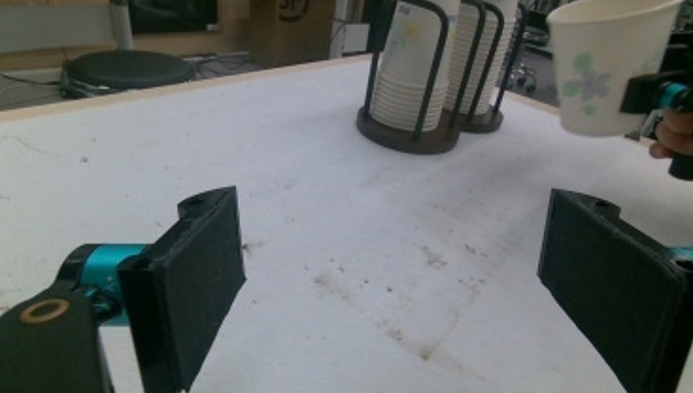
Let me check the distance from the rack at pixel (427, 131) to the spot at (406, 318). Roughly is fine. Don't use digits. twenty-four centimetres
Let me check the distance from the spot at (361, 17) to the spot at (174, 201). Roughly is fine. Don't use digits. two hundred sixty centimetres
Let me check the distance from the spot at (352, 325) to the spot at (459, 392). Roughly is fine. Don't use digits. six centimetres
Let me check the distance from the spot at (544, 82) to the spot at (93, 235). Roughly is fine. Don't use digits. three hundred seventy-two centimetres
